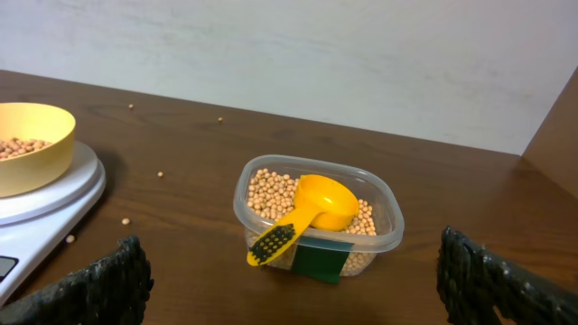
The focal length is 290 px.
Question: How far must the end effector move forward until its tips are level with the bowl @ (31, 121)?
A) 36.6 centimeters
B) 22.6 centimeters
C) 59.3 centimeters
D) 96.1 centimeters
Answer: B) 22.6 centimeters

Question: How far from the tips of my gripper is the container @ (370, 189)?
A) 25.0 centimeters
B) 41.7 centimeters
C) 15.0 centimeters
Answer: A) 25.0 centimeters

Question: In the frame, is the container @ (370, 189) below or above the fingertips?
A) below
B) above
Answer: B) above

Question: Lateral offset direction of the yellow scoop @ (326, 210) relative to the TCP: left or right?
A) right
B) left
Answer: A) right

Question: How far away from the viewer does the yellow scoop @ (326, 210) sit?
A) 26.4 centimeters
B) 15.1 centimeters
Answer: A) 26.4 centimeters

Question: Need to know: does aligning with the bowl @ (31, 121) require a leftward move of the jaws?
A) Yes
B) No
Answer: A) Yes

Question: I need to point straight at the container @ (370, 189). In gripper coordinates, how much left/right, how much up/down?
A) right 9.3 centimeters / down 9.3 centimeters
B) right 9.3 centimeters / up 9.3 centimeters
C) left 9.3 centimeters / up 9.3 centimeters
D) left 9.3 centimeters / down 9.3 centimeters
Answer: A) right 9.3 centimeters / down 9.3 centimeters

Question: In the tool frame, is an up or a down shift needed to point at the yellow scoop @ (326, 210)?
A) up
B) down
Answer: B) down

